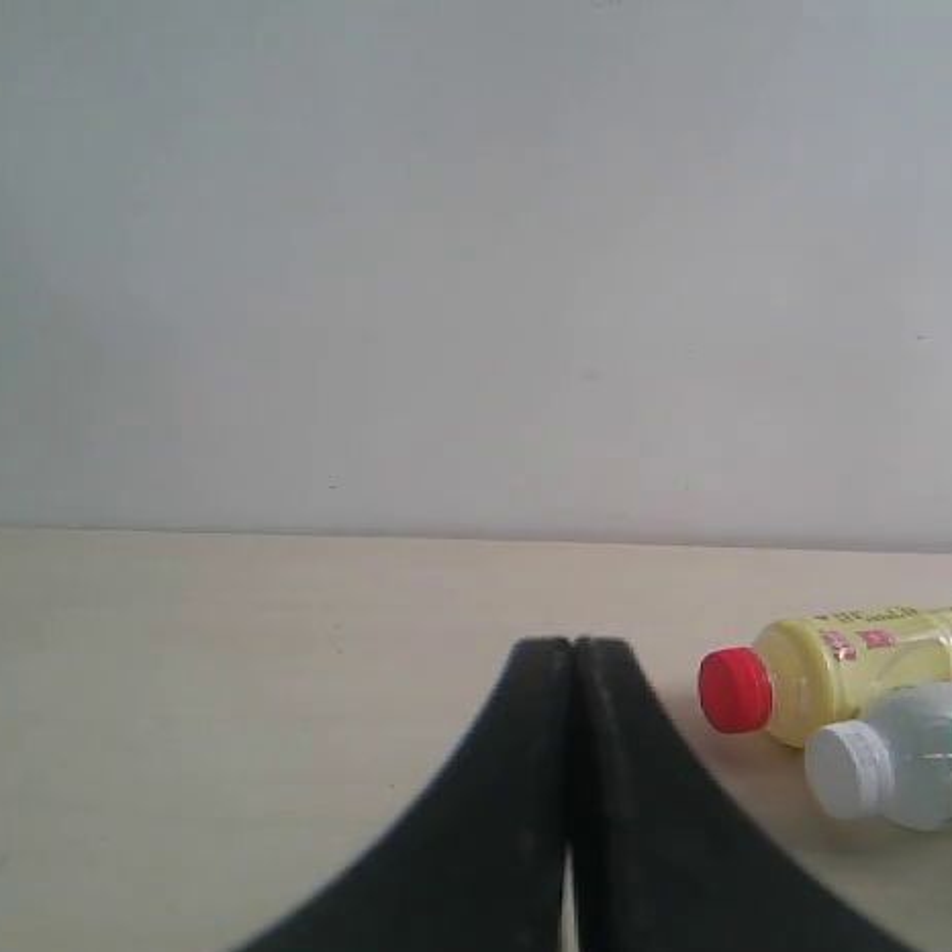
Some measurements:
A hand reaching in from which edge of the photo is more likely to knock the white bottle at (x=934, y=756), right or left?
right

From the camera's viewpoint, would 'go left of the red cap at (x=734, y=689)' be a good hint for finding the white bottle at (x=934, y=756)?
no

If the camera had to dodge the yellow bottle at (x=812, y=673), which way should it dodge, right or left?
left

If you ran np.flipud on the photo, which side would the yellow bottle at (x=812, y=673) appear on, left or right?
right

